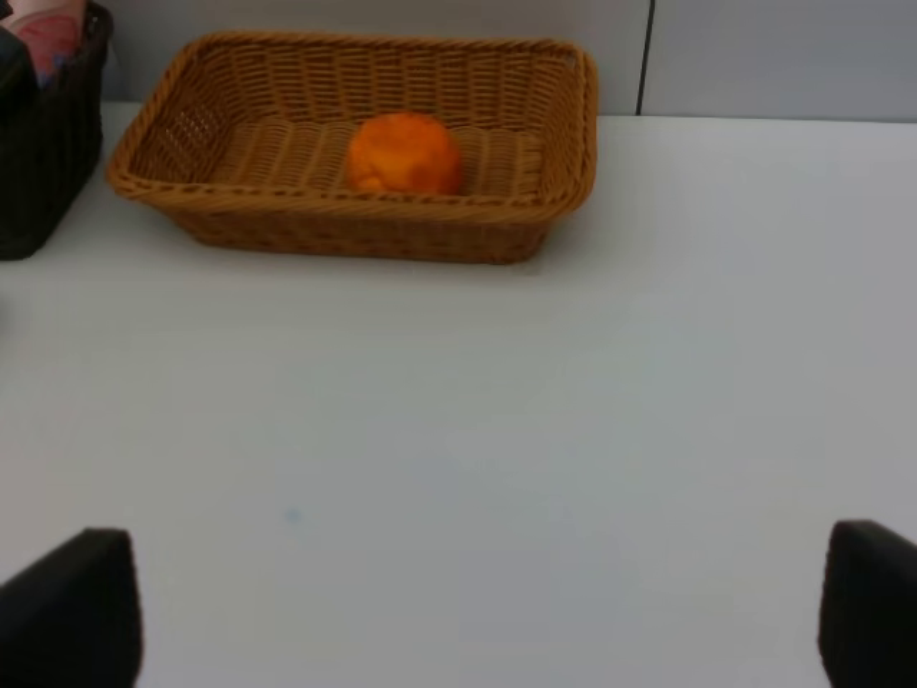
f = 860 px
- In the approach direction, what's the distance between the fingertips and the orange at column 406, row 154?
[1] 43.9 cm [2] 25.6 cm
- 1
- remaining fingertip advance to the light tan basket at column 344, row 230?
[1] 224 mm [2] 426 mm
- 2
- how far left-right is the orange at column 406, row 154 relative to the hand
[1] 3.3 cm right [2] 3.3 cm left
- 2
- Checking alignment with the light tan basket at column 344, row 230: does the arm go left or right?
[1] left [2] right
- 1
